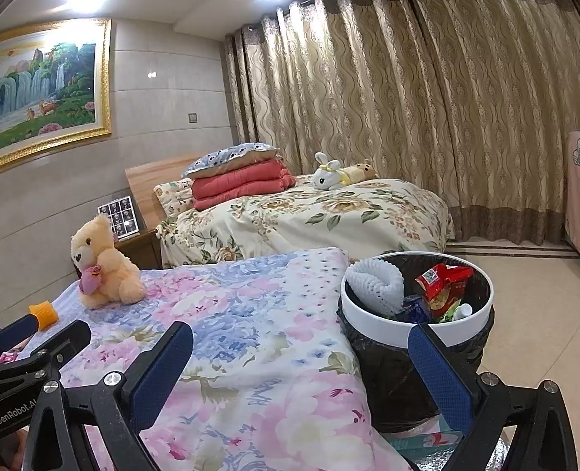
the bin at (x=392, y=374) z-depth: 23 cm
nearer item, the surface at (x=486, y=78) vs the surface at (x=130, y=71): the surface at (x=486, y=78)
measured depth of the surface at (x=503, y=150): 123 cm
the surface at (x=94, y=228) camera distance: 43 cm
